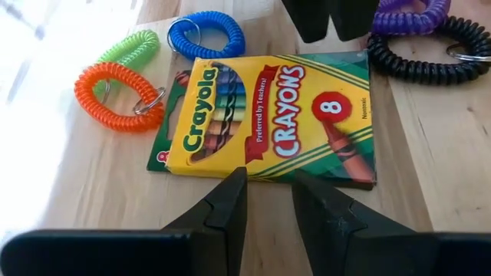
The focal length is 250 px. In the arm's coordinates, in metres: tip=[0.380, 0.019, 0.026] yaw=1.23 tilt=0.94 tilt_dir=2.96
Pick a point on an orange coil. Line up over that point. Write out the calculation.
Orange coil: pixel (104, 71)
Where the gripper would land: (272, 189)
Offset right in the picture ≈ -0.101 m
Offset up in the picture ≈ 0.080 m
Picture right, in the arm's axes = (cos(yaw), sin(yaw)) = (cos(1.23), sin(1.23)) = (0.334, 0.942)
Picture up, in the arm's axes = (-sin(yaw), cos(yaw)) = (-0.942, 0.334)
Move = offset right × picture right + offset up × picture up = -0.101 × (0.334, 0.942) + 0.080 × (-0.942, 0.334) = (-0.109, -0.068) m
Goal = tip + move = (0.380, 0.019) + (-0.109, -0.068) = (0.271, -0.049) m
Length of the move = √((-0.109)² + (-0.068)²) = 0.128 m
Lined up already (within 0.02 m)? 0.128 ≥ 0.02, so no
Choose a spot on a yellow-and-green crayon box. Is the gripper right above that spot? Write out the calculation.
Yellow-and-green crayon box: pixel (275, 115)
Where the gripper would land: (272, 189)
Offset right in the picture ≈ 0.005 m
Offset up in the picture ≈ 0.034 m
Picture right, in the arm's axes = (cos(yaw), sin(yaw)) = (cos(1.23), sin(1.23)) = (0.334, 0.942)
Picture up, in the arm's axes = (-sin(yaw), cos(yaw)) = (-0.942, 0.334)
Move = offset right × picture right + offset up × picture up = 0.005 × (0.334, 0.942) + 0.034 × (-0.942, 0.334) = (-0.030, 0.016) m
Goal = tip + move = (0.380, 0.019) + (-0.030, 0.016) = (0.350, 0.035) m
Length of the move = √((-0.030)² + 0.016²) = 0.034 m
Lined up (within 0.02 m)? 0.034 ≥ 0.02, so no
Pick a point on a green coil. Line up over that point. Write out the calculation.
Green coil: pixel (132, 53)
Where the gripper would land: (272, 189)
Offset right in the picture ≈ -0.096 m
Offset up in the picture ≈ 0.108 m
Picture right, in the arm's axes = (cos(yaw), sin(yaw)) = (cos(1.23), sin(1.23)) = (0.334, 0.942)
Picture up, in the arm's axes = (-sin(yaw), cos(yaw)) = (-0.942, 0.334)
Move = offset right × picture right + offset up × picture up = -0.096 × (0.334, 0.942) + 0.108 × (-0.942, 0.334) = (-0.134, -0.054) m
Goal = tip + move = (0.380, 0.019) + (-0.134, -0.054) = (0.246, -0.035) m
Length of the move = √((-0.134)² + (-0.054)²) = 0.144 m
Lined up already (within 0.02 m)? 0.144 ≥ 0.02, so no
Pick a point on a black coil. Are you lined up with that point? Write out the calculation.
Black coil: pixel (420, 72)
Where the gripper would land: (272, 189)
Offset right in the picture ≈ 0.078 m
Offset up in the picture ≈ 0.051 m
Picture right, in the arm's axes = (cos(yaw), sin(yaw)) = (cos(1.23), sin(1.23)) = (0.334, 0.942)
Picture up, in the arm's axes = (-sin(yaw), cos(yaw)) = (-0.942, 0.334)
Move = offset right × picture right + offset up × picture up = 0.078 × (0.334, 0.942) + 0.051 × (-0.942, 0.334) = (-0.022, 0.091) m
Goal = tip + move = (0.380, 0.019) + (-0.022, 0.091) = (0.358, 0.110) m
Length of the move = √((-0.022)² + 0.091²) = 0.094 m
Lined up (within 0.02 m)? 0.094 ≥ 0.02, so no
